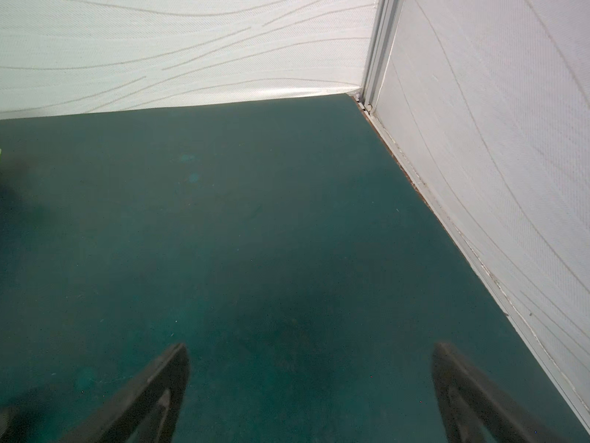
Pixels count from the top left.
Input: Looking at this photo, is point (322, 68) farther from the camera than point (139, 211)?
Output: yes
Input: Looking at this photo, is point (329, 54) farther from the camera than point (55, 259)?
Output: yes
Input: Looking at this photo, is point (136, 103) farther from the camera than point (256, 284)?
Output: yes
